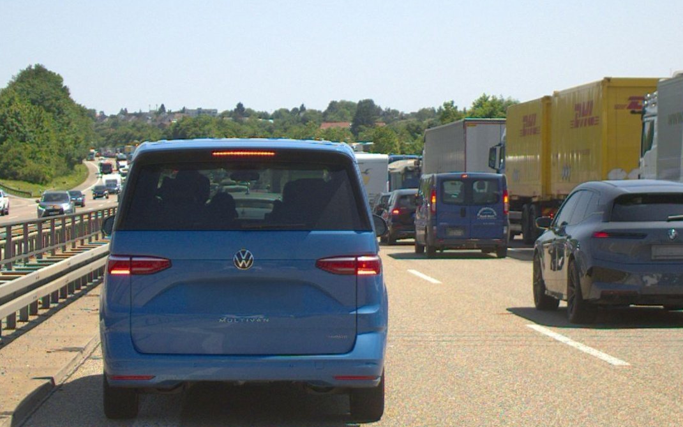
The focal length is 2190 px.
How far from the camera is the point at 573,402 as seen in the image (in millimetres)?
16219

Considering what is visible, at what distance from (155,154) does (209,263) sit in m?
0.88

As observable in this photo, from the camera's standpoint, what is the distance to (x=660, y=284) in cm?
2474

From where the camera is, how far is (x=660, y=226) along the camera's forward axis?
81.4 ft

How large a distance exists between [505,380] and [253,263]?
485 cm

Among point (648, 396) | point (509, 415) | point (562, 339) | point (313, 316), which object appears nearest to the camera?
point (313, 316)

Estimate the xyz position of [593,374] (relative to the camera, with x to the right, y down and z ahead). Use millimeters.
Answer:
(2146, 1362, 18674)

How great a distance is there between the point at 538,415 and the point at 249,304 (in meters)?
2.60

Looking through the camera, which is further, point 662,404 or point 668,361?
point 668,361

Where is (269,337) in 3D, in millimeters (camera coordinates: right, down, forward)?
(-454, 776, 13742)

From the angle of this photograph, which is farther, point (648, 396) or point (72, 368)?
point (72, 368)

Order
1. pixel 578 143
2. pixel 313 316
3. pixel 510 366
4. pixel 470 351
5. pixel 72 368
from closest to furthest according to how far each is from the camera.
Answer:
1. pixel 313 316
2. pixel 72 368
3. pixel 510 366
4. pixel 470 351
5. pixel 578 143

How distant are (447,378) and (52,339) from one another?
4.87 meters

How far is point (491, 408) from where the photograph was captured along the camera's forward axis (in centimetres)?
1572

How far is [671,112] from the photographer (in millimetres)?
42543

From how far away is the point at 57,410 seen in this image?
1543cm

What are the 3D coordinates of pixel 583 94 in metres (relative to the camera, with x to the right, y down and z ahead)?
(5.98, -2.92, 54.45)

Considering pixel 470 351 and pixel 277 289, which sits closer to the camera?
pixel 277 289

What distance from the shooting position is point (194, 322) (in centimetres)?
1375

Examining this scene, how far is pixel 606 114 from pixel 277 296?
1490 inches

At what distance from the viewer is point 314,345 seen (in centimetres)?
1376

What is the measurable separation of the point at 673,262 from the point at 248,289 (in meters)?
11.8

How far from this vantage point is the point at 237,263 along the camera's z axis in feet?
45.0
